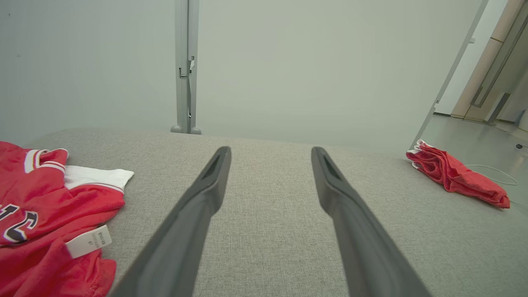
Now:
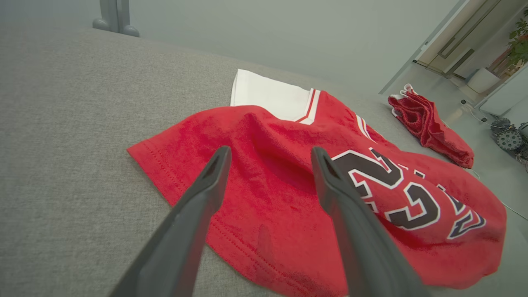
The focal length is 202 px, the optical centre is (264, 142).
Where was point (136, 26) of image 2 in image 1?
[199, 127]
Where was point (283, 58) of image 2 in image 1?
[310, 134]
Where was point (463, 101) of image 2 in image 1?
[518, 146]
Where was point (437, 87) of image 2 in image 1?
[483, 136]
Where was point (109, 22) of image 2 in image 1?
[182, 127]
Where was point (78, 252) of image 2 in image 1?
hidden
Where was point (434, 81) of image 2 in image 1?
[477, 131]
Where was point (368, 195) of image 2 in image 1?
hidden
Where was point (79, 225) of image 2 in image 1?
hidden
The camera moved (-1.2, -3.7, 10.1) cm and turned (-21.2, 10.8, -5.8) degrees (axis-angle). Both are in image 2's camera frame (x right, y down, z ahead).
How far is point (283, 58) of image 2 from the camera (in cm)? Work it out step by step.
Same point in image 1: (310, 134)
Lens distortion: small
Corrected for the turn = (310, 134) rotated by (21.2, -10.8, 5.8) degrees = (278, 59)
Disparity in x = 278 - 283 = -5 px, too small to triangulate
Depth by eye ~ 67.5 cm
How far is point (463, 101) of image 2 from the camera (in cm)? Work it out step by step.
Same point in image 1: (518, 146)
Lens distortion: too large to triangulate
Depth by eye ~ 253.4 cm
